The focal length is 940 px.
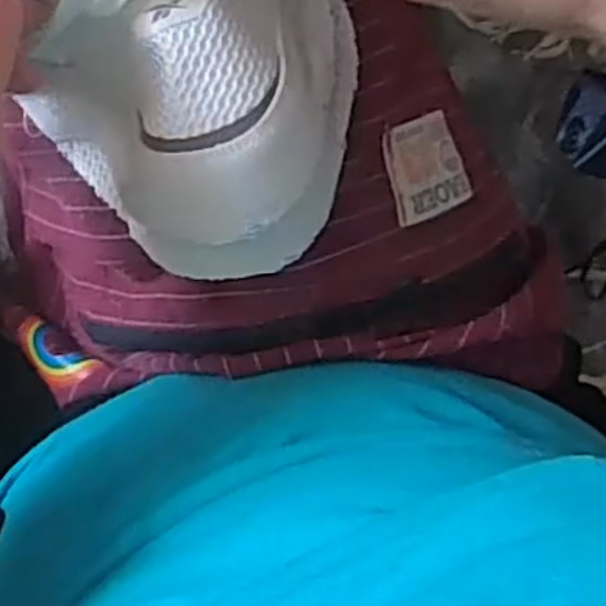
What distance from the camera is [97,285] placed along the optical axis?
39.6cm

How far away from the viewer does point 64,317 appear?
43.5 cm

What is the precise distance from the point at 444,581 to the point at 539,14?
0.494 feet

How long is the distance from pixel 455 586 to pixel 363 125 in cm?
19.0

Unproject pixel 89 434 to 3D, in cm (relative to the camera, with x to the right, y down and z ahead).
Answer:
(-8.6, 5.2, 37.8)

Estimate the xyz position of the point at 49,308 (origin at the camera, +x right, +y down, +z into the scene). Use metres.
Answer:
(-0.120, 0.002, 0.439)

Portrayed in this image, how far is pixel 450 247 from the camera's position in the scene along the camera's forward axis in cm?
38.9

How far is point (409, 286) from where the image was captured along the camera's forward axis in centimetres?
37.9

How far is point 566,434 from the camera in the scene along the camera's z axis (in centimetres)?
38.7

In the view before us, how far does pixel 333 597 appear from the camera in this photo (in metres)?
0.25

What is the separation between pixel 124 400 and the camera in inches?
15.16

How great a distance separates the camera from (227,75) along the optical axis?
30.5cm

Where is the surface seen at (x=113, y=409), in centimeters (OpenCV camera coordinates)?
(-7.8, 4.3, 38.3)

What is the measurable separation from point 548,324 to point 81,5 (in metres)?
0.24

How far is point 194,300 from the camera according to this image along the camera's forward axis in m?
0.38
